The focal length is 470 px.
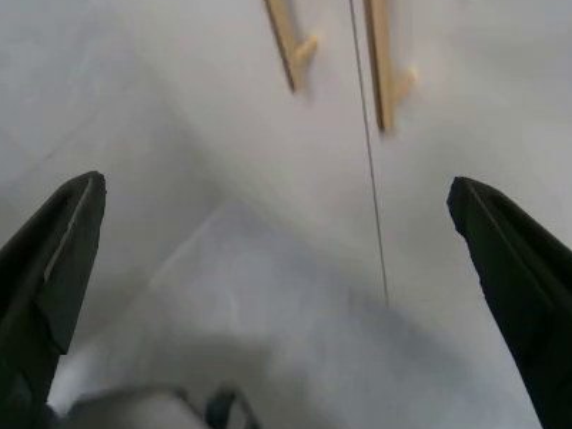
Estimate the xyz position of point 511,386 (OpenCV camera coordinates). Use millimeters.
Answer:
(357, 275, 781)

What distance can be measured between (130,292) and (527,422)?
755 mm

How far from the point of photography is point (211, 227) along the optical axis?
1061mm

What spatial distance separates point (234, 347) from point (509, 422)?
1.608 feet

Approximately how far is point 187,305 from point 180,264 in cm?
9.6

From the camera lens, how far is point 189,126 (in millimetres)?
854

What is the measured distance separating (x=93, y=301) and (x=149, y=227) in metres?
0.190

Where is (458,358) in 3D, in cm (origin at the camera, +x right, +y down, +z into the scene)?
(29.1, 24.5, 82.7)

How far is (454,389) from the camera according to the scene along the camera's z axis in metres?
0.805

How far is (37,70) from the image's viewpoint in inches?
24.78

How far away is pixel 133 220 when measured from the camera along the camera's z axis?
89.4 cm

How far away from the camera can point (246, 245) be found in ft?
3.416

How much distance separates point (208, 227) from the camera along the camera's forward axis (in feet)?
3.463

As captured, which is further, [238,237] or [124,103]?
[238,237]

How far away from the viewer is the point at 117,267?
920 millimetres

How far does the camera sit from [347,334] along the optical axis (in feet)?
2.937

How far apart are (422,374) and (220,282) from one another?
440mm

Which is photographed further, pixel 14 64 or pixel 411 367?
pixel 411 367

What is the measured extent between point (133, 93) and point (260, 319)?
50.6 centimetres

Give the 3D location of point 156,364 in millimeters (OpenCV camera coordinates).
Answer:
(-276, 317, 974)

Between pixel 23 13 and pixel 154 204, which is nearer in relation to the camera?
pixel 23 13
